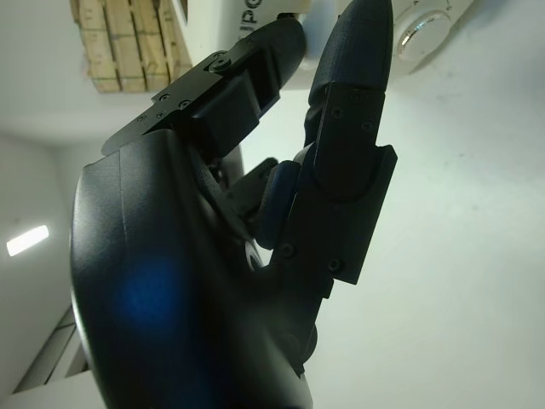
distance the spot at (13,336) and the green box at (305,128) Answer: I don't see a green box.
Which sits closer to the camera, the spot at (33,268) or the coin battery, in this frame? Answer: The camera can't see the coin battery from here.
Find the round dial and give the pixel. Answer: (421,30)
